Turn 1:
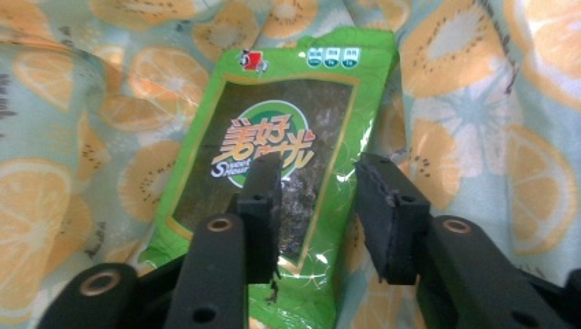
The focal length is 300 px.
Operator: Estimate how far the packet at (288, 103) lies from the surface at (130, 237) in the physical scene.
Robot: 11.6cm
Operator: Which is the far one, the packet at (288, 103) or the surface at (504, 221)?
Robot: The packet at (288, 103), it's more distant.
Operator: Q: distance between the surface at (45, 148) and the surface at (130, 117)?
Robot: Close to 5.8cm.
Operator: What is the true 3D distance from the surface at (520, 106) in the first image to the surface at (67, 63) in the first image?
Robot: Looks like 16.4cm.
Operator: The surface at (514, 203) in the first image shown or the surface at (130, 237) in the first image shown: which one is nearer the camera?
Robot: The surface at (514, 203) in the first image shown, I think.
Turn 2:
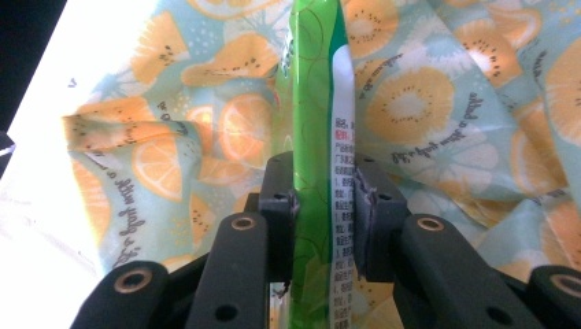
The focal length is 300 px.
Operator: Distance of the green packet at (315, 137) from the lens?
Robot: 8.5cm, roughly.
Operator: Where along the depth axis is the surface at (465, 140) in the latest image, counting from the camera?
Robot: It's 13.3cm away.
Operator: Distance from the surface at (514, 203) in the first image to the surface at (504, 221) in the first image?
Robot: I get 0.6cm.
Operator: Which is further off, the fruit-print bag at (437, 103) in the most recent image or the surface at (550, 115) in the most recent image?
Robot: That would be the fruit-print bag at (437, 103) in the most recent image.
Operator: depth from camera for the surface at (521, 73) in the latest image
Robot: 13.3cm.
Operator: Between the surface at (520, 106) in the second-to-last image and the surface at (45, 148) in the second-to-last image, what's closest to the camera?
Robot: I'd say the surface at (520, 106) in the second-to-last image.
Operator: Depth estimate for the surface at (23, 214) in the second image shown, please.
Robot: Somewhere near 35.4cm.
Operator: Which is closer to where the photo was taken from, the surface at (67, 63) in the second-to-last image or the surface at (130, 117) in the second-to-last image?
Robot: That would be the surface at (67, 63) in the second-to-last image.
